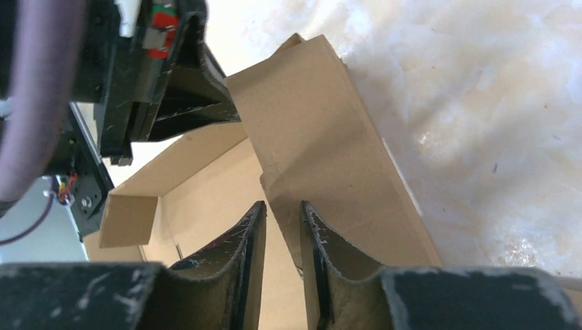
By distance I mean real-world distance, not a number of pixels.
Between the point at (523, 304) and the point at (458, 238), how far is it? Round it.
0.19 m
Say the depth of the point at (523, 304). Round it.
0.03 m
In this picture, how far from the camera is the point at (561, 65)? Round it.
0.16 m
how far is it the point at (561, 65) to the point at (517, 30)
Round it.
0.03 m
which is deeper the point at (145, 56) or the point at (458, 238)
the point at (458, 238)
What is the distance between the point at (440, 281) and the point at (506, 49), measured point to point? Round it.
0.20 m
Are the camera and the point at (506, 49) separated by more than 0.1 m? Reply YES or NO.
YES
